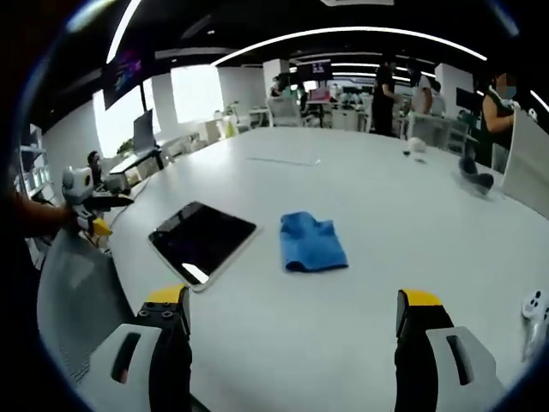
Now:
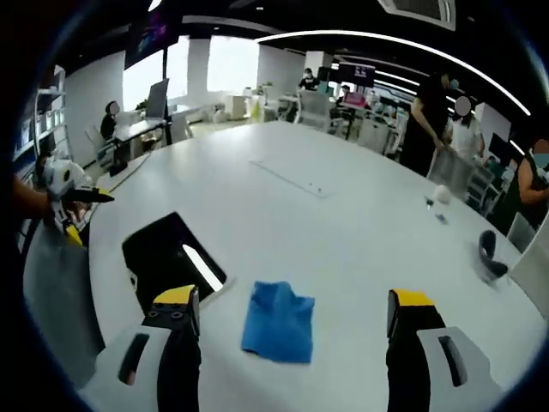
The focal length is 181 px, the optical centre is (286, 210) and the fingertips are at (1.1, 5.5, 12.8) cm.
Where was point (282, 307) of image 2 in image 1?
[308, 229]
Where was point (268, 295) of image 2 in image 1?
[294, 224]
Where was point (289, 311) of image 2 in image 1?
[315, 231]
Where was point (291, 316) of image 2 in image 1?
[317, 234]
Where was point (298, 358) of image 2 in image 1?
[335, 262]
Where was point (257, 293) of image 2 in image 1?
[286, 224]
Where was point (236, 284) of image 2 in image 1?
[264, 230]
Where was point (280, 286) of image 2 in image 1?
[301, 215]
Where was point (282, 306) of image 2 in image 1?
[308, 229]
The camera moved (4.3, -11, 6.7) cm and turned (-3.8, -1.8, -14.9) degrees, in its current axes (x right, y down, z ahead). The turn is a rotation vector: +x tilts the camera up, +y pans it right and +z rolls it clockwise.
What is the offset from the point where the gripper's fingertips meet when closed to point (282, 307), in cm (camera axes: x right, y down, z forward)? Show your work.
Same point in image 1: (308, 229)
Lens distortion: too large to triangulate
Estimated depth ~ 21.5 cm
Right of the camera ~ -0.5 cm
Down from the camera ~ 12.8 cm
Offset = (right, down, depth) - fingertips = (-0.5, 12.8, 21.5) - (1.1, 5.5, 12.8) = (-1.6, 7.3, 8.7) cm
Would closing now pinch that exact spot? no
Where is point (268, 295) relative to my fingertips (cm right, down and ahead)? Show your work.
Same point in image 1: (294, 224)
Lens distortion: too large to triangulate
Estimated depth ~ 22.5 cm
Right of the camera ~ -2.5 cm
Down from the camera ~ 11.6 cm
Offset = (right, down, depth) - fingertips = (-2.5, 11.6, 22.5) - (1.1, 5.5, 12.8) = (-3.6, 6.1, 9.7) cm
Would closing now pinch that exact spot? no
